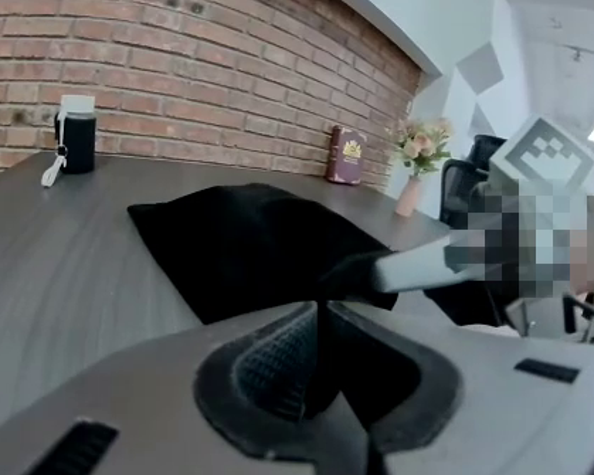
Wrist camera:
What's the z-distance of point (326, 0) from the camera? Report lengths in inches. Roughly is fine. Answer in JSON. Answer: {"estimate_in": 18}
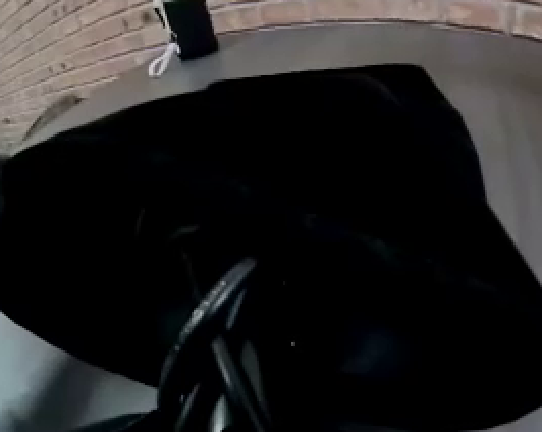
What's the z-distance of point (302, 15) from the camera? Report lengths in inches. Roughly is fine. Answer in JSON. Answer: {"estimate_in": 23}
